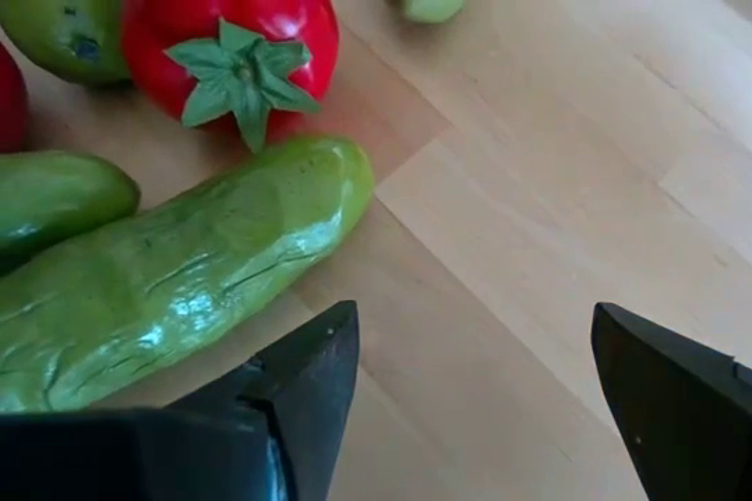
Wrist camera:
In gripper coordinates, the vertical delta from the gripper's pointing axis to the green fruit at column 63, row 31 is 72 mm up.
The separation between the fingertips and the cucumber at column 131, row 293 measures 98 mm.
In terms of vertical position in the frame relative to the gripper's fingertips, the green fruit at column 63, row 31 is further up.
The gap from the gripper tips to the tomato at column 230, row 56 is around 114 mm.
